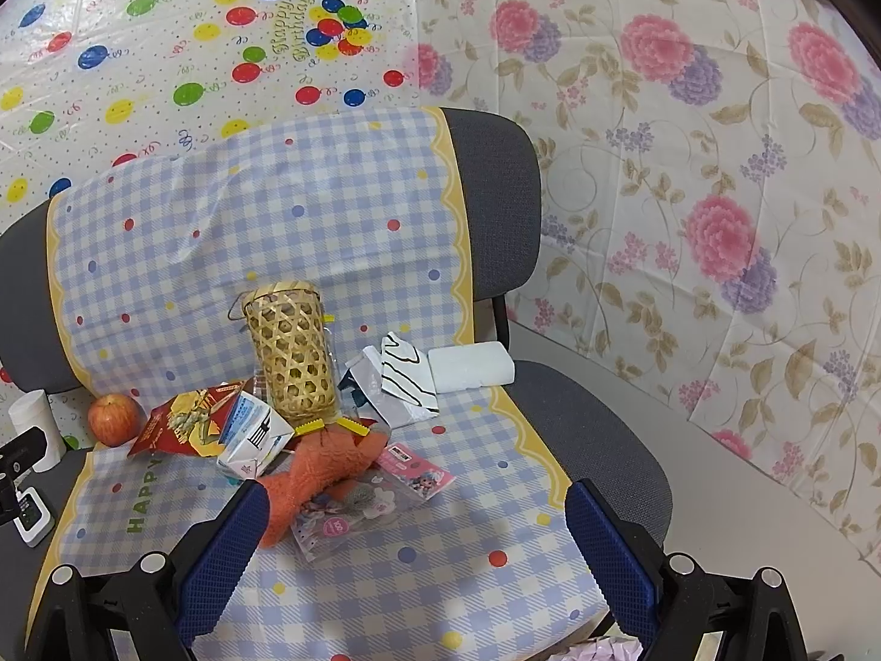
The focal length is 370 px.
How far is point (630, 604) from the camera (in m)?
0.063
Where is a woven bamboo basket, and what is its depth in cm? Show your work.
Position in the image: (284, 314)
Opposite edges: (259, 361), (324, 342)
Size in pixels = sqrt((324 - 259)^2 + (361 - 342)^2) = 68 px
Actual size ≈ 7.2 cm
Distance from the camera = focal length * actual size / size in pixels = 370 * 7.2 / 68 = 39.2 cm
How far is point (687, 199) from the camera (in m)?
0.347
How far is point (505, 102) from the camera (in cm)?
49.9
